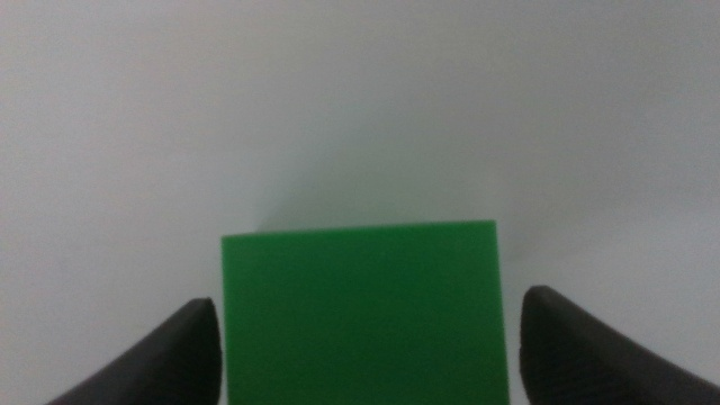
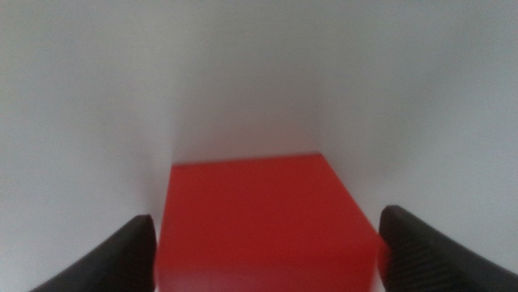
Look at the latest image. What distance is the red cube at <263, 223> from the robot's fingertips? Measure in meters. 0.02 m away.
